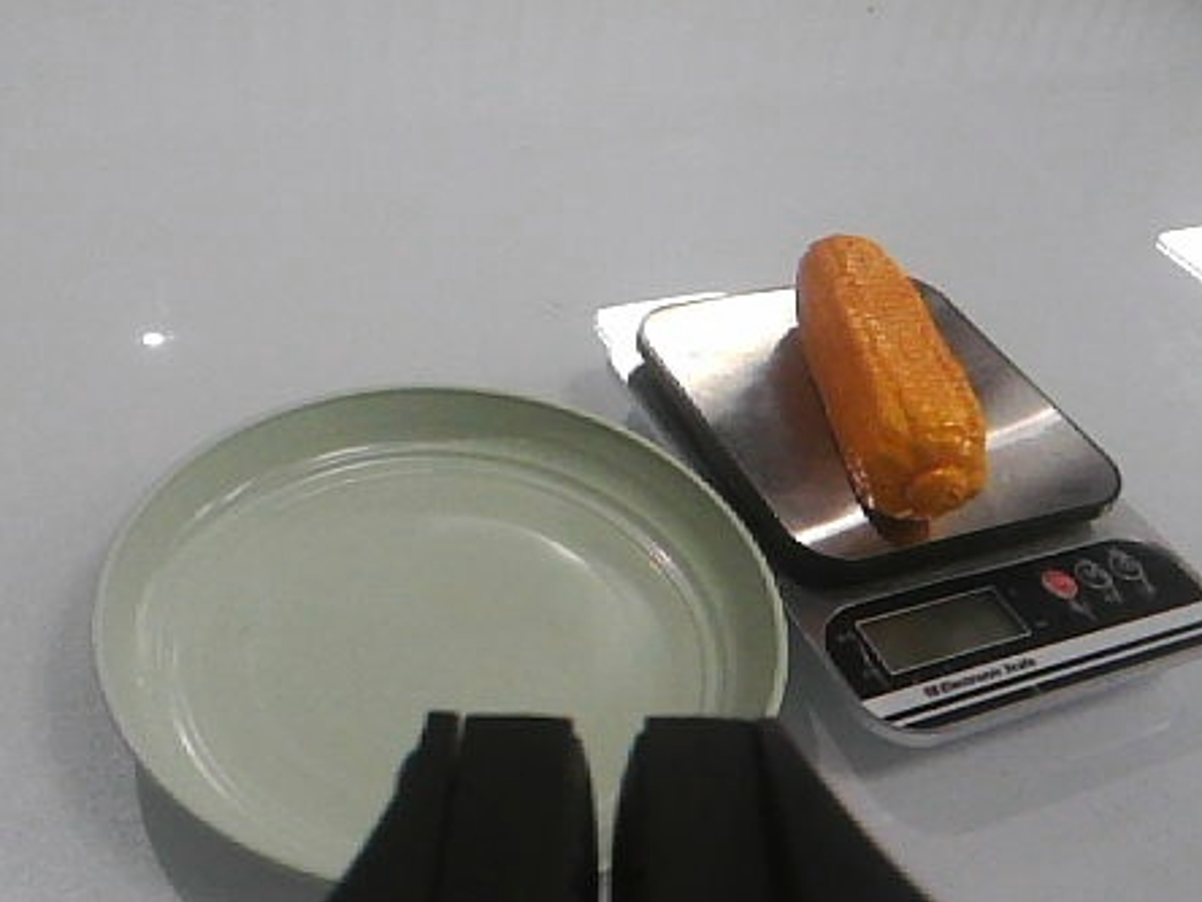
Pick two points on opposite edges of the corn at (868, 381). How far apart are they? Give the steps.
Real span ≈ 4.3 cm
Edges: (824, 400), (950, 349)
Span in pixels = √((950 - 824)² + (400 - 349)²) = 136 px
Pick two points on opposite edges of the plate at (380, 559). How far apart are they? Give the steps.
Real span ≈ 19.5 cm
Edges: (99, 662), (772, 587)
Span in pixels = √((772 - 99)² + (662 - 587)²) = 677 px
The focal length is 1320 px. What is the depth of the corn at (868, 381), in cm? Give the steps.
Distance = focal length · real span / span in pixels = 1320 · 4.3 / 136 = 41.7 cm
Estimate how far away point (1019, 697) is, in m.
0.399
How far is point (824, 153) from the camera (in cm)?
70.1
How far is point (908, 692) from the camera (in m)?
0.393
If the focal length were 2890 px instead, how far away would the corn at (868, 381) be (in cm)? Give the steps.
Distance = focal length · real span / span in pixels = 2890 · 4.3 / 136 = 91.4 cm
